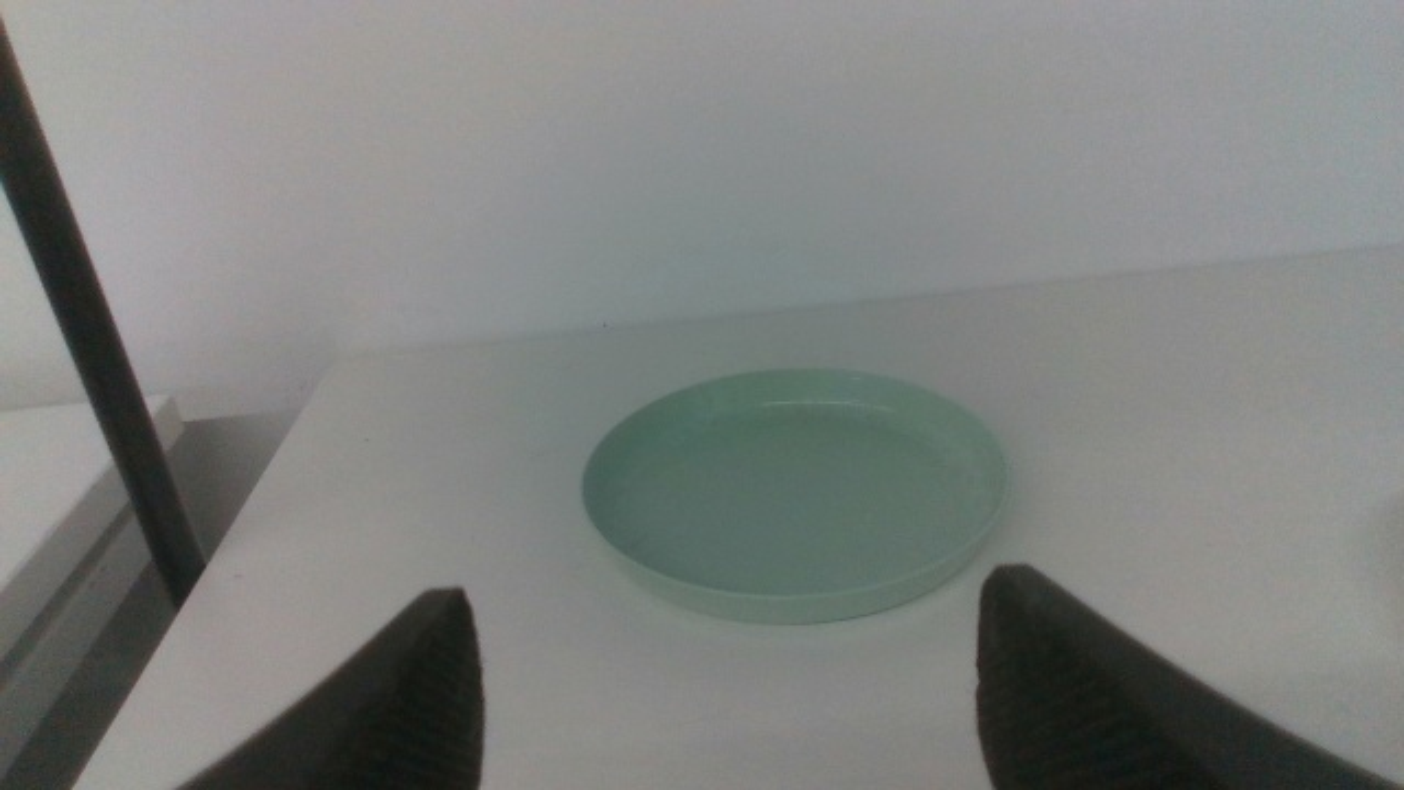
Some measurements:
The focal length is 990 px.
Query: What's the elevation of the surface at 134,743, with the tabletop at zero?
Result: Relative to the tabletop, the height of the surface at 134,743 is 0.0 cm.
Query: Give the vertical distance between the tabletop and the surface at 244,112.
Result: The surface at 244,112 is 16.4 cm above the tabletop.
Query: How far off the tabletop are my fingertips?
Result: The fingertips are 16.9 cm off the tabletop.
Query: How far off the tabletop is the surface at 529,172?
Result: Measured up from the tabletop, the surface at 529,172 is at 11.2 cm.
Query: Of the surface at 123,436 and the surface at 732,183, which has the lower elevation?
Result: The one that's lower is the surface at 123,436.
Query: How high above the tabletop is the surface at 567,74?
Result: Measured up from the tabletop, the surface at 567,74 is at 16.7 cm.
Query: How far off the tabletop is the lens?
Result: The lens's height over the tabletop is 25.0 cm.
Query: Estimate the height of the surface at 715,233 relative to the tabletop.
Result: Relative to the tabletop, the height of the surface at 715,233 is 6.1 cm.
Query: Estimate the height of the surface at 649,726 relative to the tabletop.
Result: Measured up from the tabletop, the surface at 649,726 is at 0.0 cm.
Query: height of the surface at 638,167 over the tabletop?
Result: Measured up from the tabletop, the surface at 638,167 is at 10.8 cm.
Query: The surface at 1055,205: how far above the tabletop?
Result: The surface at 1055,205 is 5.6 cm above the tabletop.
